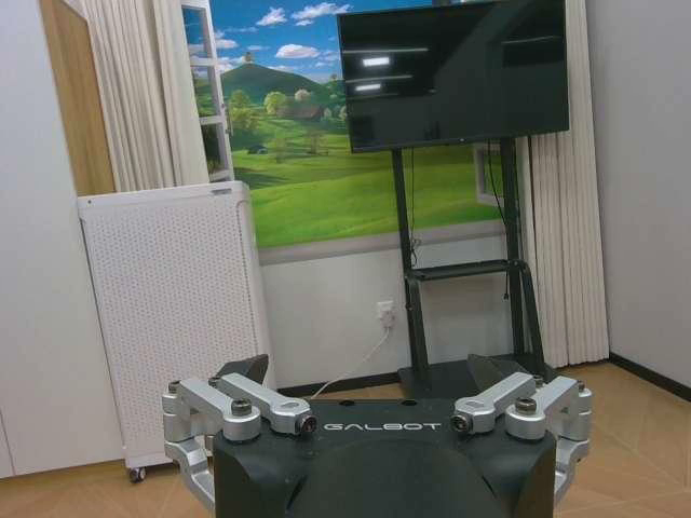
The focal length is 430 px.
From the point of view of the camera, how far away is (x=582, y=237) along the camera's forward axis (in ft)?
6.79

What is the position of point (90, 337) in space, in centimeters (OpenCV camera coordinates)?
(-94.3, 26.7, 156.4)

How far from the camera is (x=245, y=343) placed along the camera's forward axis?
158.2 cm

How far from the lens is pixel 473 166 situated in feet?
6.97

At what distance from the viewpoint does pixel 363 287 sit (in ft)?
7.07

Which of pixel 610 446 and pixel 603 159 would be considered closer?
pixel 610 446

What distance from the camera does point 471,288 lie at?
2208 mm

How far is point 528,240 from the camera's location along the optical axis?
207.0 cm

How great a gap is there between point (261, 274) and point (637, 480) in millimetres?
1659

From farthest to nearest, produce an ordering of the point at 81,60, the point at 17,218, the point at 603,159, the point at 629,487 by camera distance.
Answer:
the point at 603,159 > the point at 81,60 > the point at 17,218 > the point at 629,487

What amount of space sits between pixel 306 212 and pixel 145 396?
105.4cm

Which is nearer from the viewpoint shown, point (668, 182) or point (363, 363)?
point (668, 182)

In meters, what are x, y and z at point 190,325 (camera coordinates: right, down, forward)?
(-0.565, 0.220, 1.549)

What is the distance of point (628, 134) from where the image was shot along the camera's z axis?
6.097 feet

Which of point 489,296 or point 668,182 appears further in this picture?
point 489,296

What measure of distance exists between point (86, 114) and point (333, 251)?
3.851 ft

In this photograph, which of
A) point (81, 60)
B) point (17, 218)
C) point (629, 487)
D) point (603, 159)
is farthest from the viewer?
point (603, 159)

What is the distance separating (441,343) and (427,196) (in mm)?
765

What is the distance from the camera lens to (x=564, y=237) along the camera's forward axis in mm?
2061

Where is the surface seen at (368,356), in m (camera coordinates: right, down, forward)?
(0.117, 0.474, 2.204)

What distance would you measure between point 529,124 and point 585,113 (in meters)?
0.37

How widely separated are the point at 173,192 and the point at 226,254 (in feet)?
0.91

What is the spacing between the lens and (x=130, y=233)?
4.877 feet
